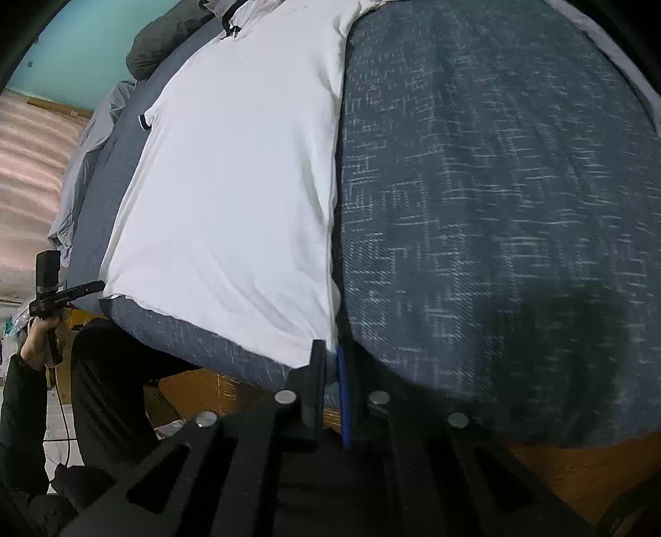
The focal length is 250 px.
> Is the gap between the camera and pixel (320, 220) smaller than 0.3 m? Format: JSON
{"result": true}
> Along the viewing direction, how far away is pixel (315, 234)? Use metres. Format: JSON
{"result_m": 0.133}
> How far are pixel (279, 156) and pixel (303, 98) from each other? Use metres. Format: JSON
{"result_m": 0.054}
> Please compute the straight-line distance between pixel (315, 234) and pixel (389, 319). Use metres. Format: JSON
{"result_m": 0.058}
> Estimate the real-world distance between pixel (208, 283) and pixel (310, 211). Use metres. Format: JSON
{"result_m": 0.088}
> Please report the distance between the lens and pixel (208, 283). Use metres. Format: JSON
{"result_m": 0.163}
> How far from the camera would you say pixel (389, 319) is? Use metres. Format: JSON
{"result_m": 0.113}
